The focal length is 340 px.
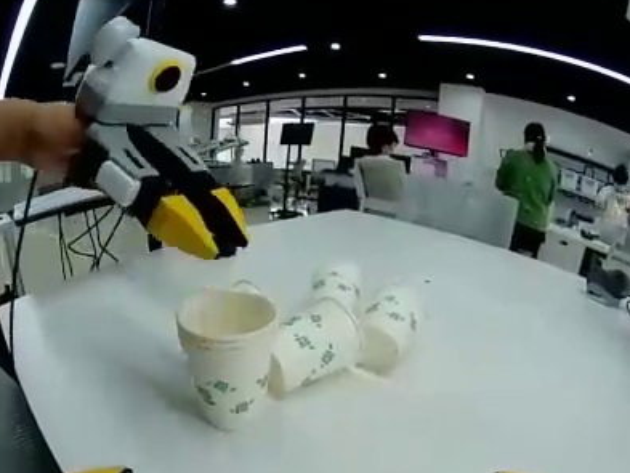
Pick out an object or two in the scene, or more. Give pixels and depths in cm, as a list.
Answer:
- table (467, 430): 24.0 cm

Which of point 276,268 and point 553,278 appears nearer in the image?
point 276,268

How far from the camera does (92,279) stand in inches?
20.06

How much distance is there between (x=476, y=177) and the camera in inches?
172.60

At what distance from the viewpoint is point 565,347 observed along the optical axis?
40.4cm

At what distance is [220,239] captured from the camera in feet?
0.76

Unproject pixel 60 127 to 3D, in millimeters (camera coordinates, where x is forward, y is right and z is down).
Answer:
(201, -194, -99)

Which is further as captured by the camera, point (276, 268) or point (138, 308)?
point (276, 268)

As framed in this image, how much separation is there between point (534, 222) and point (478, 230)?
4.631 feet

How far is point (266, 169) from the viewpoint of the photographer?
5372 mm

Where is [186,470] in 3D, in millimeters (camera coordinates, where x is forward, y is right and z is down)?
(182, -91, 159)

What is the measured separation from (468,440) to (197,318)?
0.820ft

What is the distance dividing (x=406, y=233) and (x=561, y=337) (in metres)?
0.64

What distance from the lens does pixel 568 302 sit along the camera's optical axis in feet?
2.01

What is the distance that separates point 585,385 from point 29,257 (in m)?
2.79

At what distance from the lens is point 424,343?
1.276 feet

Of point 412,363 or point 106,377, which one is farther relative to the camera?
point 412,363

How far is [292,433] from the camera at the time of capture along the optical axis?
0.761 ft
